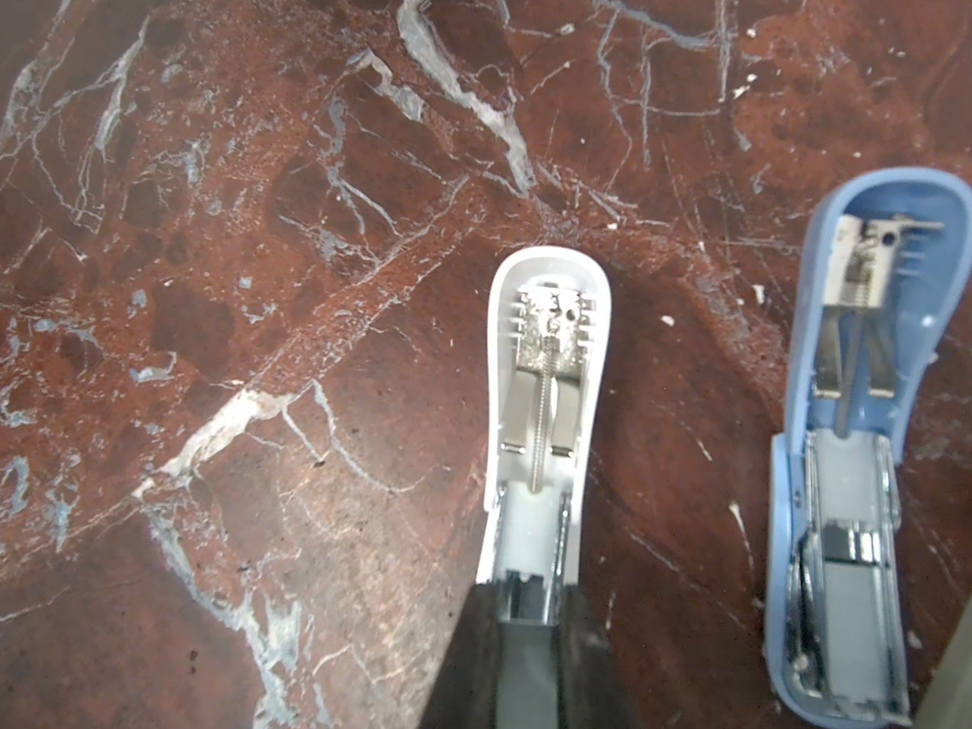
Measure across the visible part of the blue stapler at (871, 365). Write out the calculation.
Real size ≈ 11.0 cm
Endpoints: (820, 726), (900, 169)
Size in the image = √((900 - 820)² + (726 - 169)²) = 563 px
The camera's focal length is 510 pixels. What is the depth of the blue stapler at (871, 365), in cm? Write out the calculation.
Depth = focal length × real size / size in the image = 510 × 11.0 / 563 = 10.0 cm
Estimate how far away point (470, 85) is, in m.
0.171
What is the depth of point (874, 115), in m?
0.149
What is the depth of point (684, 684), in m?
0.122
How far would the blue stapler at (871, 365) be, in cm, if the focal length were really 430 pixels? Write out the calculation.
Depth = focal length × real size / size in the image = 430 × 11.0 / 563 = 8.4 cm
